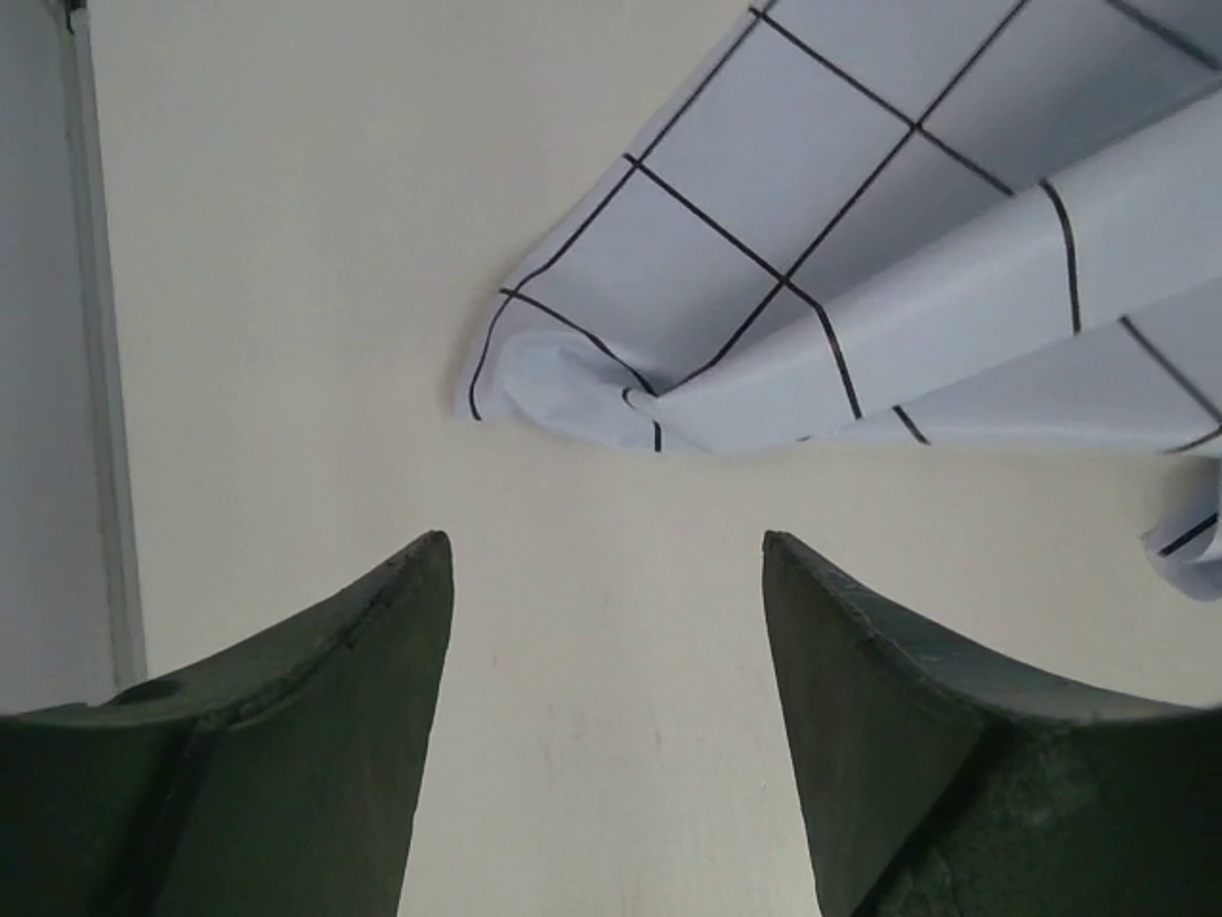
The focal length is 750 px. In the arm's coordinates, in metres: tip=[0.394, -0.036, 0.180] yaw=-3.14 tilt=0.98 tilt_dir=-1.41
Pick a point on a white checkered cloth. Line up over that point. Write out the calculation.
White checkered cloth: at (927, 220)
Where the gripper would land: (700, 537)
Gap right in the picture: about 0.093 m
Gap up in the picture: about 0.125 m
Picture right, in the arm's axes = (cos(yaw), sin(yaw)) = (cos(-3.14), sin(-3.14)) = (-1.000, -0.002)
Picture up, in the arm's axes = (-sin(yaw), cos(yaw)) = (0.002, -1.000)
Move = gap right * picture right + gap up * picture up = 0.093 * (-1.000, -0.002) + 0.125 * (0.002, -1.000) = (-0.093, -0.125) m
New position = tip + move = (0.394, -0.036) + (-0.093, -0.125) = (0.301, -0.161) m
Distance to move = sqrt((-0.093)^2 + (-0.125)^2) = 0.156 m
Lined up already (within 0.02 m)? 0.156 >= 0.02, so no
